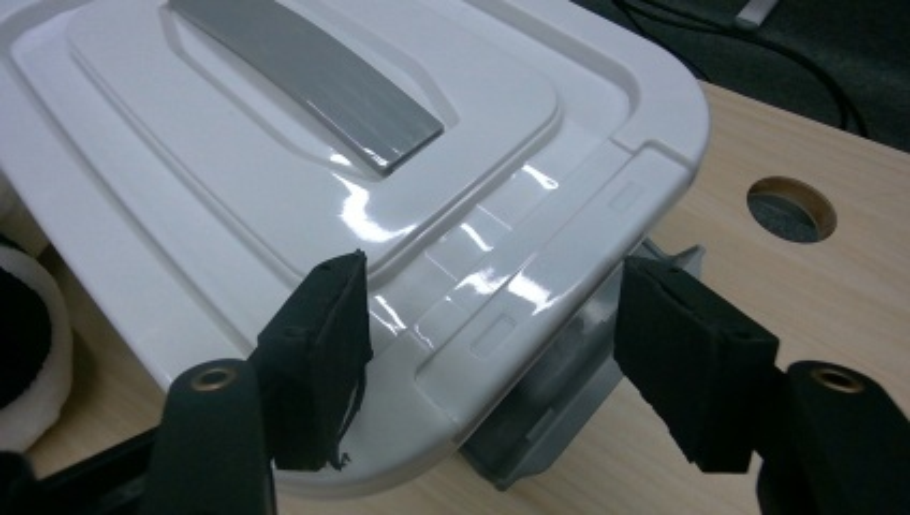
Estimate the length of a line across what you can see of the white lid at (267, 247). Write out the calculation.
True span ≈ 16.6 cm
Edge pixels: (59, 247), (629, 247)
Span in pixels = 629 - 59 = 570 px
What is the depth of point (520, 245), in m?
0.13
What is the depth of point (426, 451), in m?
0.10
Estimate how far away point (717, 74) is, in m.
1.27
